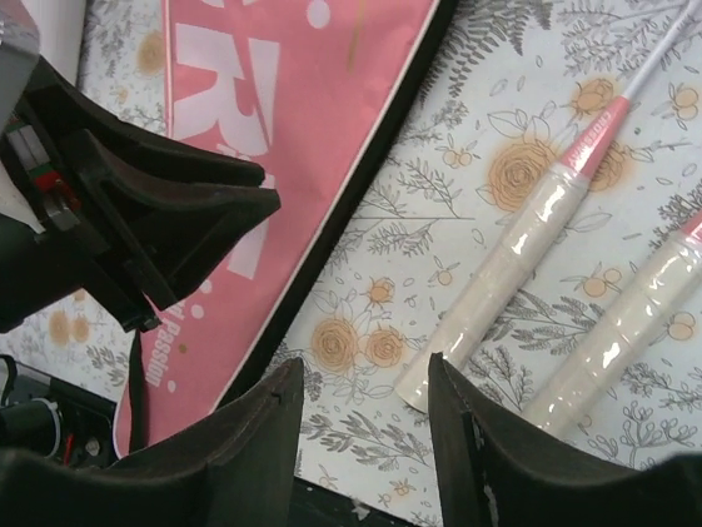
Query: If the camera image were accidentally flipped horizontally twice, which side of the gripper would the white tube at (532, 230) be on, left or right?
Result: right
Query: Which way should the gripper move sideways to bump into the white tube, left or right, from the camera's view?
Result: right
